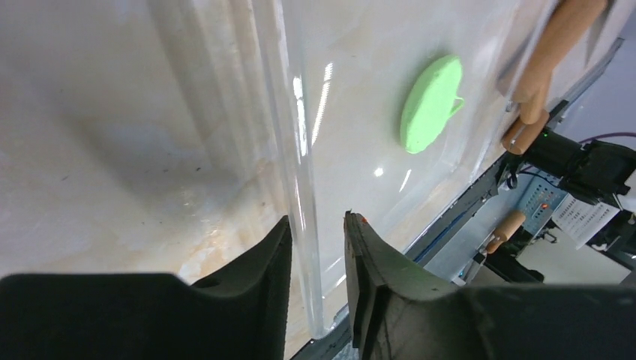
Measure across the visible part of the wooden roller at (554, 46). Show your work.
Real size ≈ 2.9 cm
Endpoints: (541, 35), (565, 55)
Size in pixels = √((565 - 541)² + (55 - 35)²) = 31 px
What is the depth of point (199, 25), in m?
0.095
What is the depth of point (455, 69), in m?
0.196
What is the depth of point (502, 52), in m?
0.262
